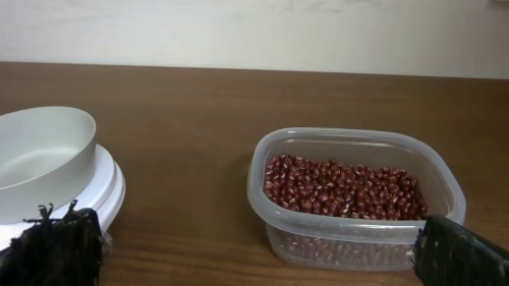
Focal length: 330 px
Ignoring left-right and up-down, how far ahead of the fingers along the gripper's pointing direction is the bowl @ (16, 162) (centimeters)? Reply in plain English.
=> Around 19.1 centimetres to go.
The gripper needs to line up with the bowl @ (16, 162); what side-to-side move does that take (centimeters)? Reply in plain English.
=> 24.0 centimetres left, roughly.
